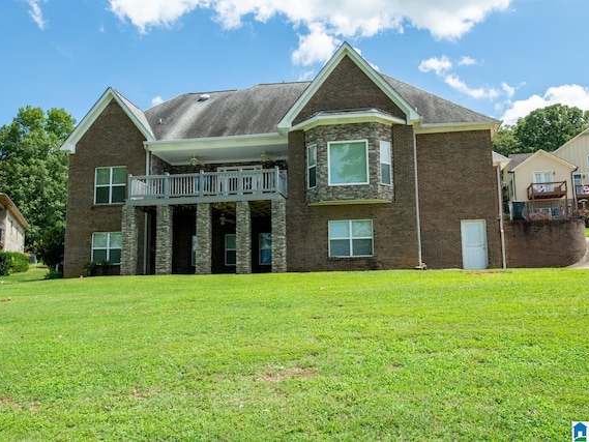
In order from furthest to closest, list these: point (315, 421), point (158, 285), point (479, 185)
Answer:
point (479, 185) → point (158, 285) → point (315, 421)

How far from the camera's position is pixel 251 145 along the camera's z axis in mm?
21717

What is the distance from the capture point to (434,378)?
5529 millimetres

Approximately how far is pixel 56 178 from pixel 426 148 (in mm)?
41128

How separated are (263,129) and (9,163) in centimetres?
4251

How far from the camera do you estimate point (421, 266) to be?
19.1 m

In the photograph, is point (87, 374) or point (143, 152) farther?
point (143, 152)

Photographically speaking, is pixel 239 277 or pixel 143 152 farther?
pixel 143 152

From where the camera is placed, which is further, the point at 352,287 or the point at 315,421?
the point at 352,287

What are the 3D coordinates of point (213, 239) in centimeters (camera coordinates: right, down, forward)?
(-381, 88, 2342)

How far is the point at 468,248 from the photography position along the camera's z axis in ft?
66.8

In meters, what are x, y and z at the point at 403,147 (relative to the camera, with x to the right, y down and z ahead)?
(4.34, -2.94, 19.83)

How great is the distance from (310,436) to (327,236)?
1545cm

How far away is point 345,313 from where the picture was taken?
889cm

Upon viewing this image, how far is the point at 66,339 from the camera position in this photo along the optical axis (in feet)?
26.3

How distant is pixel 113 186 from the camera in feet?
74.6

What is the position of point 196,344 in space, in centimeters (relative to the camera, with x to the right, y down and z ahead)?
(-144, 181, 728)

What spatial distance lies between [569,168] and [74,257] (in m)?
41.0

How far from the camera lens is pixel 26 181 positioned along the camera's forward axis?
48285mm

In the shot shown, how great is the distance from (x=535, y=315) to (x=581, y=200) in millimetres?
41859

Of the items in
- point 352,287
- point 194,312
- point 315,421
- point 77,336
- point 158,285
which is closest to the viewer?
point 315,421

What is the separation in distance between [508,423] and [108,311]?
8428mm

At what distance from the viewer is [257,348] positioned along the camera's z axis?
687 cm
